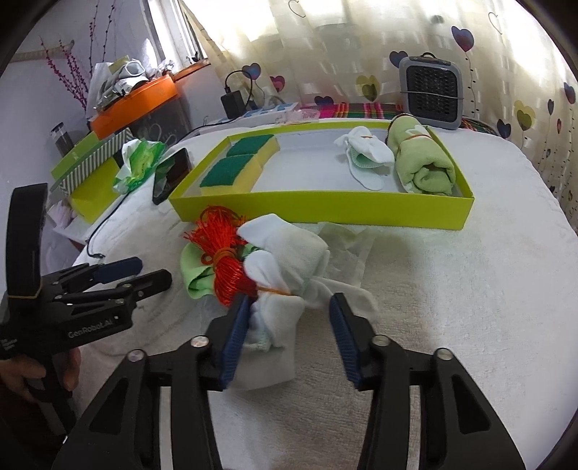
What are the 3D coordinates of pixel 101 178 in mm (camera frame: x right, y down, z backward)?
(-424, -146, -359)

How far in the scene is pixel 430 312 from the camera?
4.37 inches

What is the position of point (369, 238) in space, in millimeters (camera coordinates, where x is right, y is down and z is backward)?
(60, -3, -156)

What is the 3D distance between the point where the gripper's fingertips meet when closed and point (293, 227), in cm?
4.8

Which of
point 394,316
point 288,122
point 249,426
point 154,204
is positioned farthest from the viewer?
point 288,122

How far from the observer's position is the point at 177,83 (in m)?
0.495

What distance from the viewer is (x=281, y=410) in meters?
0.095

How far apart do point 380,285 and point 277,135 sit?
0.764ft

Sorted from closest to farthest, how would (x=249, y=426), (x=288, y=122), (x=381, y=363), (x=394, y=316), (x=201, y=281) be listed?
(x=381, y=363) → (x=249, y=426) → (x=394, y=316) → (x=201, y=281) → (x=288, y=122)

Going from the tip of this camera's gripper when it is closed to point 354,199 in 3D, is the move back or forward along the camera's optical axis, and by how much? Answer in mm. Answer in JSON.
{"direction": "forward", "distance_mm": 20}

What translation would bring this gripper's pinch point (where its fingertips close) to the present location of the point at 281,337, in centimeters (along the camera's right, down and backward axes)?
(-0.4, 0.9, 2.8)

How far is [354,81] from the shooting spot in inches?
15.48

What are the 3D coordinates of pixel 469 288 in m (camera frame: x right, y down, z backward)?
(0.123, 0.031, -0.111)

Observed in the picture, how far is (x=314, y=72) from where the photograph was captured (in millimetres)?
397

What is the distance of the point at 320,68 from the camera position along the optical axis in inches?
15.11

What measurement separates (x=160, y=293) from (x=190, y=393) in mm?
148

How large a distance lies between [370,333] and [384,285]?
6.2cm

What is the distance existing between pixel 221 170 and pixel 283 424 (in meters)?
0.229

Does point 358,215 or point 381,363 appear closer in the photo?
point 381,363

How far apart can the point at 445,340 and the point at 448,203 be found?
92 millimetres

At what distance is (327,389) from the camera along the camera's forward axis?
9.9 centimetres

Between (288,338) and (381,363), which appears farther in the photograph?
(288,338)

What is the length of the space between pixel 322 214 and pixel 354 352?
115 millimetres

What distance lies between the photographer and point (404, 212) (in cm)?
14.5

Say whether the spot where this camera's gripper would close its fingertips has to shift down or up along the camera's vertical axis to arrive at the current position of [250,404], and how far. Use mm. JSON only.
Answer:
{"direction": "down", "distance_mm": 55}

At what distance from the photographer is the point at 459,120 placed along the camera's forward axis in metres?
0.252

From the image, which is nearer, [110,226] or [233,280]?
[233,280]
